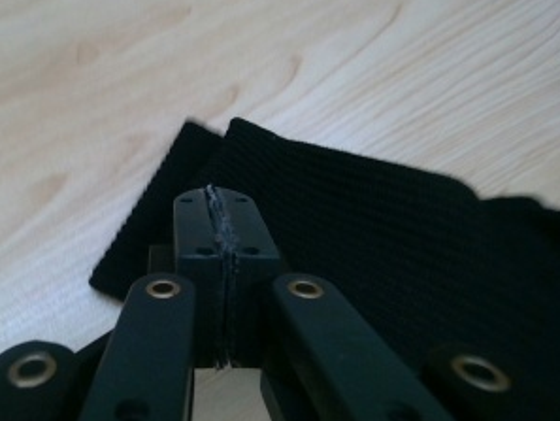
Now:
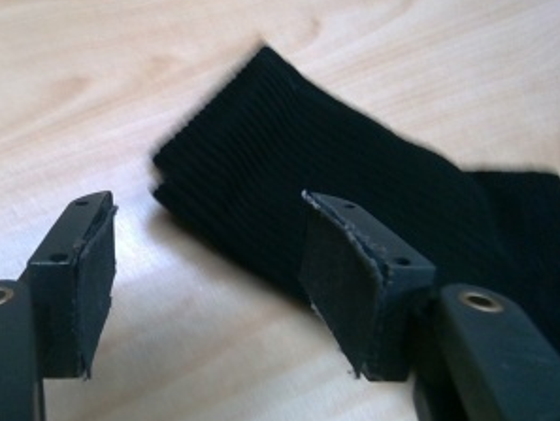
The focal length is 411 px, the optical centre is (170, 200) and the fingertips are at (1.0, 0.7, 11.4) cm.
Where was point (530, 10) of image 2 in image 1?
out of view
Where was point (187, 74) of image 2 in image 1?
[162, 148]
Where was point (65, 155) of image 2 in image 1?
[48, 263]
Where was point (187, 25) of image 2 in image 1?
[159, 93]
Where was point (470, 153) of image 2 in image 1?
[486, 177]
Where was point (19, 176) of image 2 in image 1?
[6, 293]
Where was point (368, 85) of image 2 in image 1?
[359, 118]
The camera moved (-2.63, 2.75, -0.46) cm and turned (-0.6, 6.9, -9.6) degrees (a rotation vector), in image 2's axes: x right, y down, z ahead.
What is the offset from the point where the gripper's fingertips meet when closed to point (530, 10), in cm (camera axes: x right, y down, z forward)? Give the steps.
Match in image 1: out of view, so can't triangulate
Depth ≈ 22.6 cm
Right of the camera ≈ 20.0 cm
Down from the camera ≈ -10.5 cm
Offset = (right, down, depth) - fingertips = (20.0, -10.5, 22.6) - (1.0, 0.7, 11.4) = (19.0, -11.2, 11.2) cm
Between the fingers? no
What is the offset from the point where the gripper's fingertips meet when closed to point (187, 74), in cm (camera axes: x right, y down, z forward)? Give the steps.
Match in image 1: (162, 148)
Lens distortion: small
With the camera's turn undone = (162, 148) rotated by (0.6, -6.9, 9.6) degrees = (122, 138)
Disparity in x = 122 - 187 = -65 px
Pixels from centre = 122 - 170 = -48 px
Depth = (focal length * move right - pixels from centre * move ahead) / disparity = (411 * (-2.63) - (-48) * (-0.46)) / (-65) = (-1080.93 - 22.08) / (-65) = -1103.01 / (-65) = 17.0 cm
Right of the camera = (x - centre x) * depth / focal length = (187 - 170) * 17.0 / 411 = 0.7 cm
Down from the camera = (y - centre y) * depth / focal length = (74 - 200) * 17.0 / 411 = -5.2 cm
Offset = (right, down, depth) - fingertips = (0.7, -5.2, 17.0) - (1.0, 0.7, 11.4) = (-0.3, -5.9, 5.6) cm
Between the fingers? no
